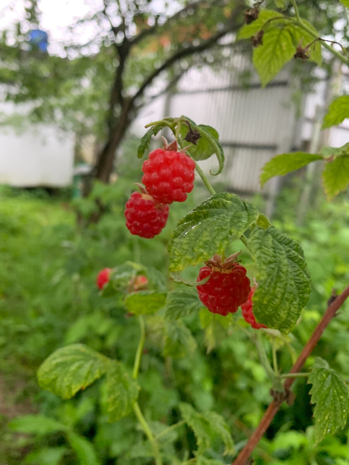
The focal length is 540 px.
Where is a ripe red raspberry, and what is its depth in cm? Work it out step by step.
Position in the image: (168, 174)
Edges: (166, 142), (170, 203)
Span in pixels = sqrt((170 - 166)^2 + (203 - 142)^2) = 61 px
Physical span ≈ 2.2 cm
Distance = focal length * physical span / span in pixels = 540 * 2.2 / 61 = 19.5 cm
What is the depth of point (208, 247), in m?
0.163
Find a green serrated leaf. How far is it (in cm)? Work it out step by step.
Position in the image: (279, 278)
Edges: (272, 227), (285, 333)
Span in pixels = sqrt((285 - 272)^2 + (333 - 227)^2) = 107 px
Physical span ≈ 3.3 cm
Distance = focal length * physical span / span in pixels = 540 * 3.3 / 107 = 16.7 cm
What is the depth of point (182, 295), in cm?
24.4
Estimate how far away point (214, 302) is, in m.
0.198
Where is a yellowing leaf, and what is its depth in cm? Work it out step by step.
Position in the image: (71, 370)
Edges: (38, 382), (106, 357)
Span in pixels = sqrt((106 - 38)^2 + (382 - 357)^2) = 72 px
Physical span ≈ 3.7 cm
Distance = focal length * physical span / span in pixels = 540 * 3.7 / 72 = 27.8 cm
